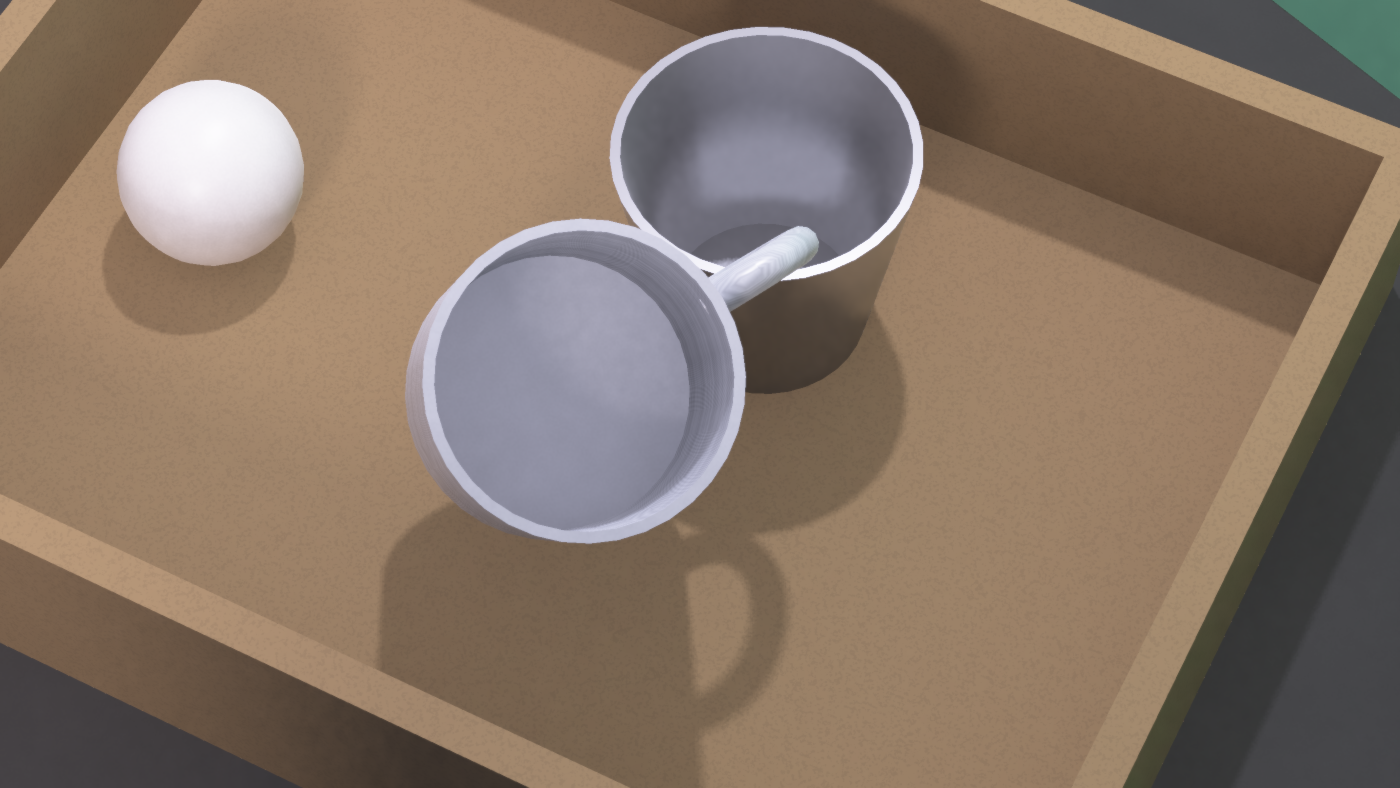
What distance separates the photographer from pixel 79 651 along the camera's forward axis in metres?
0.934

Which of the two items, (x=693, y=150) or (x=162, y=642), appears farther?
(x=693, y=150)

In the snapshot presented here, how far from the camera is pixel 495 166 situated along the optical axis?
3.431 feet

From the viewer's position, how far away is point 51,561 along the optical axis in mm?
889

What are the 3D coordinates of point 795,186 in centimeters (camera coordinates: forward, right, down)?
(101.4, 2.9, -6.4)

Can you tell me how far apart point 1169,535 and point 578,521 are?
17.8 cm

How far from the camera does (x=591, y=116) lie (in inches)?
41.57

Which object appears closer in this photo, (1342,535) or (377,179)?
(1342,535)

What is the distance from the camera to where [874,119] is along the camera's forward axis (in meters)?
0.973

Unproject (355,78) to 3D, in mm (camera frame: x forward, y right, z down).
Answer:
(1065, -111, -102)

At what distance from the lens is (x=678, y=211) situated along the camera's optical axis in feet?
3.300

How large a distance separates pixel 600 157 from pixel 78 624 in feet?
0.779

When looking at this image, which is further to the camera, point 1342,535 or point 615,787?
point 1342,535

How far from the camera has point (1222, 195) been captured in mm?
1007

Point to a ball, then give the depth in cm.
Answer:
[210, 172], 98.3 cm

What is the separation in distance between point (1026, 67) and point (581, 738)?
9.71 inches

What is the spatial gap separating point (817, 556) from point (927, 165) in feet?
0.480

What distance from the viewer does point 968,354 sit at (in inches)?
39.64
